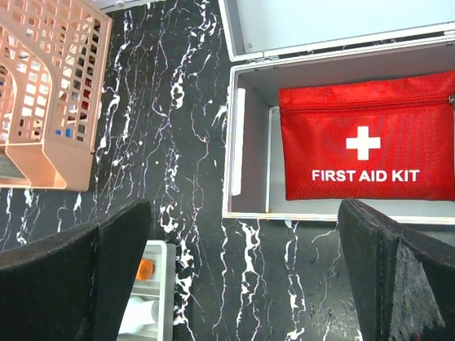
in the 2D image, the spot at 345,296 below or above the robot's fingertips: below
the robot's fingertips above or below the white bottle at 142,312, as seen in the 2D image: above
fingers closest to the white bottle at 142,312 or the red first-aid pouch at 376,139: the red first-aid pouch
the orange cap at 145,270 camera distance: 17.6 inches
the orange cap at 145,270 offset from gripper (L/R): left 6.0 inches
